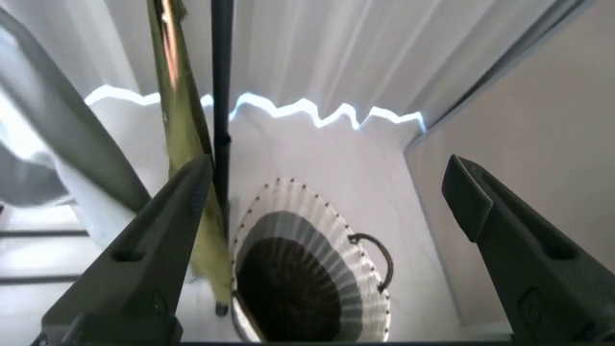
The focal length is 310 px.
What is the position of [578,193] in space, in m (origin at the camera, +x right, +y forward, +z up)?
(0.766, 0.854, -0.060)

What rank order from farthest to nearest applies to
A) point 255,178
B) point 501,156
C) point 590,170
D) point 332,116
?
point 332,116 → point 255,178 → point 501,156 → point 590,170

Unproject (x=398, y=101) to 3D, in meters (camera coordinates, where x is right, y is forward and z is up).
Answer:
(0.447, 1.488, 0.341)

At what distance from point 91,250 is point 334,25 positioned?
1.110 meters

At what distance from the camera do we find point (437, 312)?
1.206 metres

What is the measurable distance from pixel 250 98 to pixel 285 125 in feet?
0.650

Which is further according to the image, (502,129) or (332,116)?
(332,116)

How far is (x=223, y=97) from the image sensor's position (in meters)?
0.415

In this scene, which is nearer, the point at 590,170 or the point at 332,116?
the point at 590,170

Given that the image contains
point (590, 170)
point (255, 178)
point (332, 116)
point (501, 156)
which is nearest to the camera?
point (590, 170)

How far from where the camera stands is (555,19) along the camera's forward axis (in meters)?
1.042

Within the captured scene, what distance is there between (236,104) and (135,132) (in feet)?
1.413

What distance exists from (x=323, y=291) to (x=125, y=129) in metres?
0.980

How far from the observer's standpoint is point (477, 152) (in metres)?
1.168

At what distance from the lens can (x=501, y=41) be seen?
1206 mm

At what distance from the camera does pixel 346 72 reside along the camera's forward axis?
1.239m

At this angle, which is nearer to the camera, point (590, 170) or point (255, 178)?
point (590, 170)

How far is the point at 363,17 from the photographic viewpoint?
1012 mm

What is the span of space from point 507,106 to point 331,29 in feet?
2.189

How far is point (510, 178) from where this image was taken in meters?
1.041

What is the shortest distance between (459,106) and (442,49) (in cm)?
23.6

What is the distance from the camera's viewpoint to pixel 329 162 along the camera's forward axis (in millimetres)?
1396

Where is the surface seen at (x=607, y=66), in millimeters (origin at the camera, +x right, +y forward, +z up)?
(801, 810, 279)
